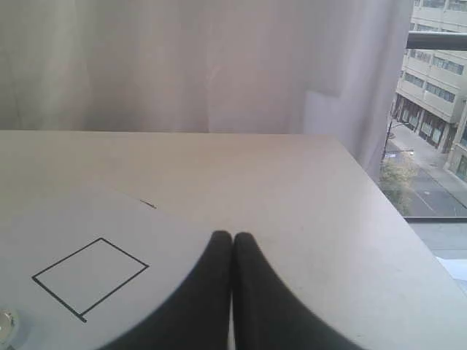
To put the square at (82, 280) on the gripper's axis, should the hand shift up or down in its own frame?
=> Down.
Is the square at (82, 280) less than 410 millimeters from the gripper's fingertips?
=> Yep.
